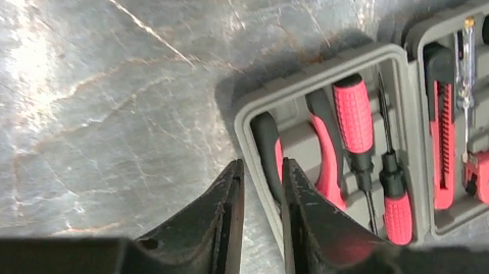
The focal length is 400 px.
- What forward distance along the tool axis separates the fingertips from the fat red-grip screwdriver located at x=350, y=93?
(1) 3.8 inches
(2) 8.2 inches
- 1
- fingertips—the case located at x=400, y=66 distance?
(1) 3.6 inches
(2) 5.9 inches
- 2
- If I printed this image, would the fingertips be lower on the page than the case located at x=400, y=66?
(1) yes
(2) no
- 1
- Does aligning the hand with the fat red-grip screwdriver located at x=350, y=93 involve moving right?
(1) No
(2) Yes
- 2
